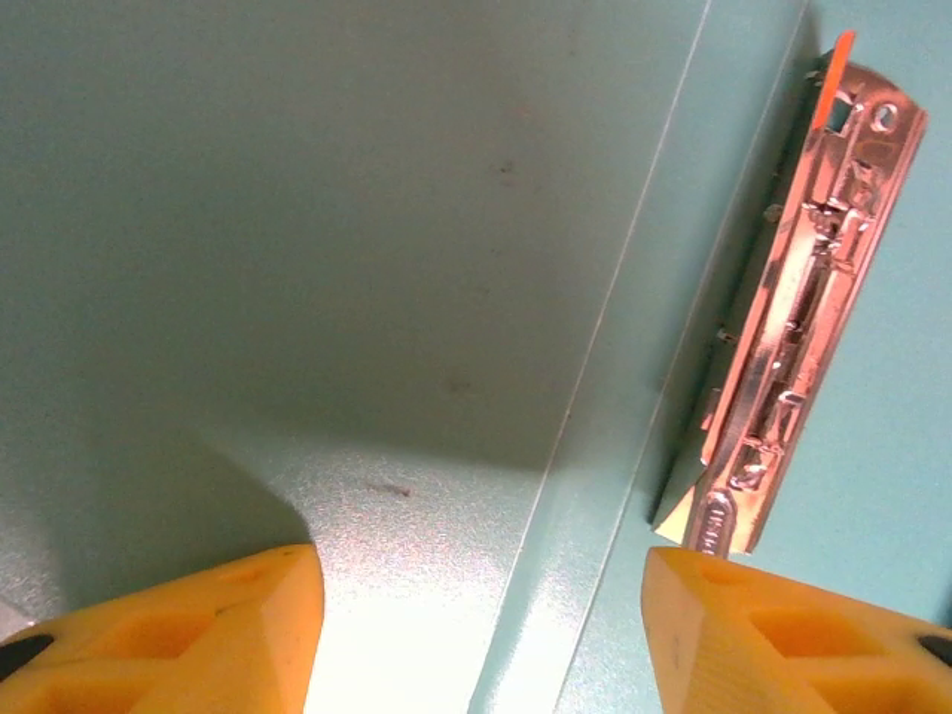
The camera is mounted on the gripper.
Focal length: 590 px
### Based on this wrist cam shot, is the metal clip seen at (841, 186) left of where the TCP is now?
Nope.

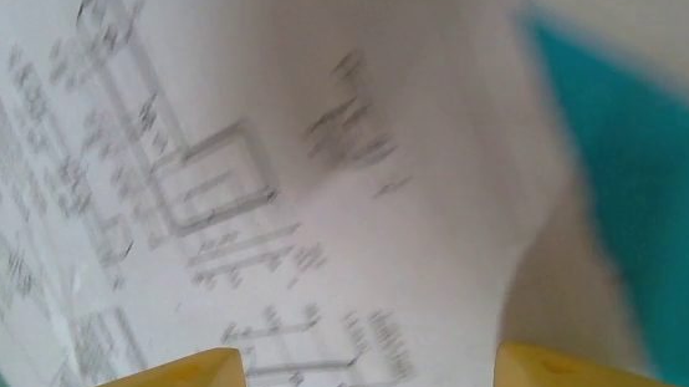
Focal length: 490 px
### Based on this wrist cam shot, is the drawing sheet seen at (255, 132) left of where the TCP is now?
Yep.

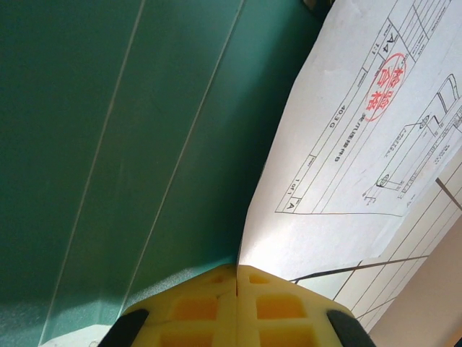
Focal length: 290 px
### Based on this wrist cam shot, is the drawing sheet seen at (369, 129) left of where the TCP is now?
Nope.

